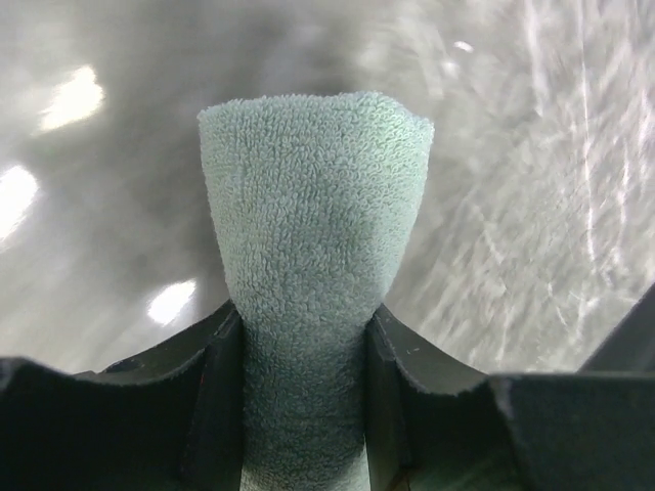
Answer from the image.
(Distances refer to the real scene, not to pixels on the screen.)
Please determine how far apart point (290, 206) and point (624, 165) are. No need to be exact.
Roughly 23 cm.
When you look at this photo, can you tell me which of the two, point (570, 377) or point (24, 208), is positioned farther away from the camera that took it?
Point (24, 208) is deeper.
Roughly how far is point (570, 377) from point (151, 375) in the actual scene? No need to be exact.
I'd say 6 cm.
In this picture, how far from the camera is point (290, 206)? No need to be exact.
About 9 cm from the camera.
